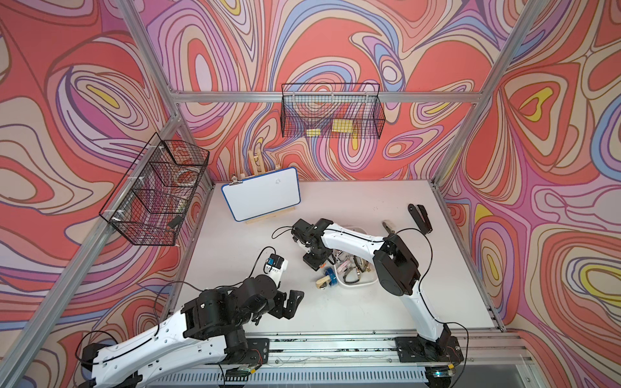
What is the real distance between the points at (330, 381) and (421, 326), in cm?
32.1
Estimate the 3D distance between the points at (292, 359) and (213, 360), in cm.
24.3
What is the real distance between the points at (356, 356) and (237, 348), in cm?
36.7
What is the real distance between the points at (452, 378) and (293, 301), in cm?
55.5
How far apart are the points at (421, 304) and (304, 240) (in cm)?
37.7
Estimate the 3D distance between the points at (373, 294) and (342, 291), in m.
0.112
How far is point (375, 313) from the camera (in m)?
0.825
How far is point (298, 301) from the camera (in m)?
0.643
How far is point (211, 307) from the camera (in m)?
0.475
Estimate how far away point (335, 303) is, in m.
0.852
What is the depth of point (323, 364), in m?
0.734
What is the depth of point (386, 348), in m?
0.769
